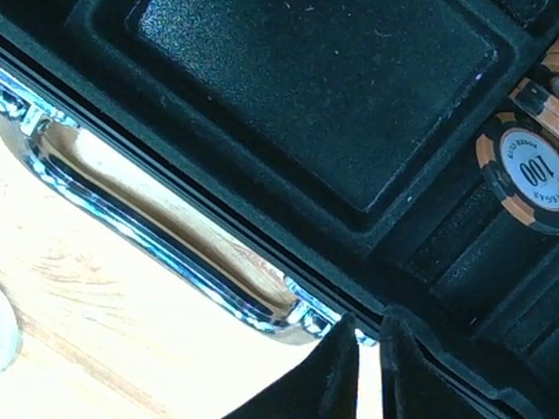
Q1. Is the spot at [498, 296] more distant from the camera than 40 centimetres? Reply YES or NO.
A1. NO

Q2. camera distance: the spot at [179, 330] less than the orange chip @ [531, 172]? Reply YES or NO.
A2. NO

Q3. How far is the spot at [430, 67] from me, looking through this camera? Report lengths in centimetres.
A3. 17.7 centimetres

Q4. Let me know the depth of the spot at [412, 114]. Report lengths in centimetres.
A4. 18.2 centimetres

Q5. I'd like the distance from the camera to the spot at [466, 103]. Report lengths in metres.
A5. 0.173 metres

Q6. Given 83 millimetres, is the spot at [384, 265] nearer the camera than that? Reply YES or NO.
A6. NO

